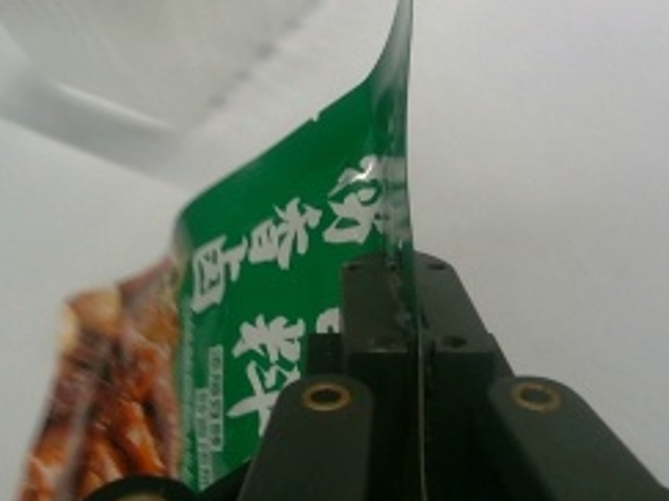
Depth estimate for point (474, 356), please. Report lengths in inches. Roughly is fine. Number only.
3
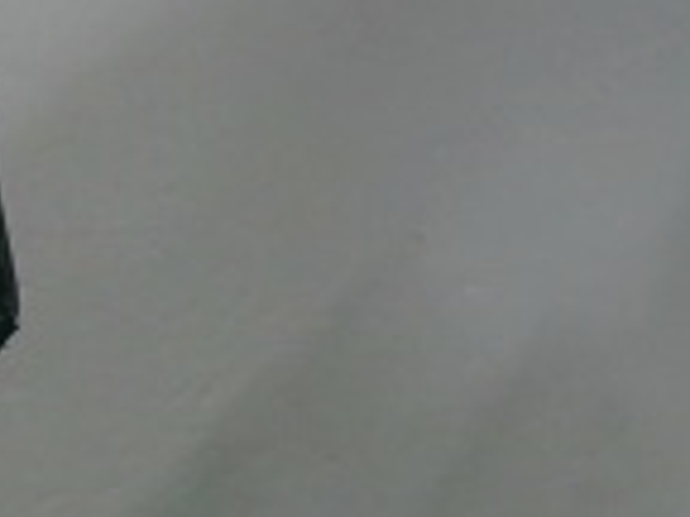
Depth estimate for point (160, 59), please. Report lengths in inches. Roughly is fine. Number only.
6
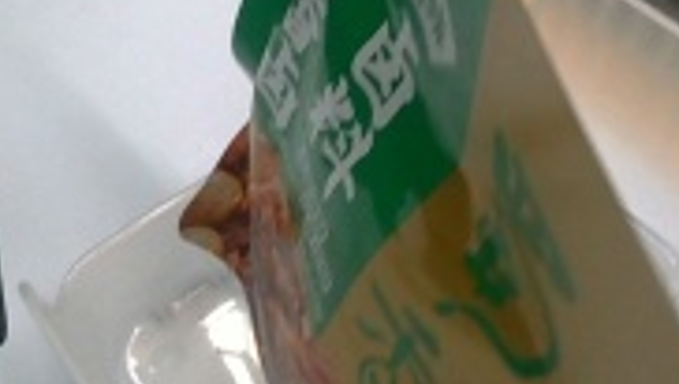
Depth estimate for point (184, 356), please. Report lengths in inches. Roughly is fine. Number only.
12
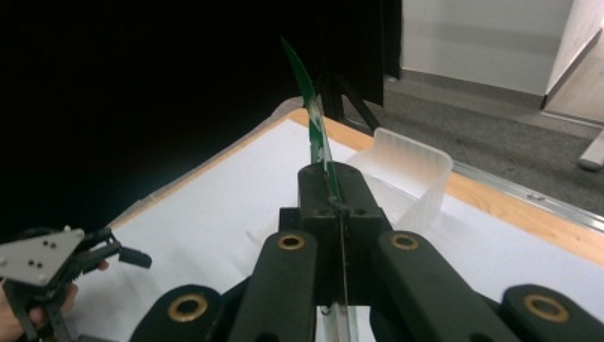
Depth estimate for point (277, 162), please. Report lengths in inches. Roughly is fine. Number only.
23
